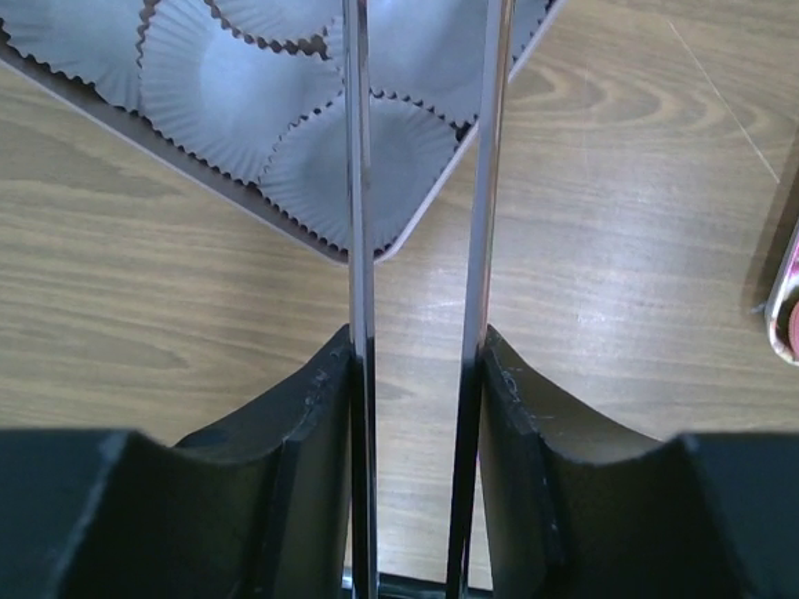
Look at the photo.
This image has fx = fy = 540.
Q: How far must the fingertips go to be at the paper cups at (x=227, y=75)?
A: Approximately 14.0 centimeters.
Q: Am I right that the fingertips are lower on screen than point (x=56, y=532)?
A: No.
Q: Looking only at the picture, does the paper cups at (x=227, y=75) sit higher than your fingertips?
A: Yes.
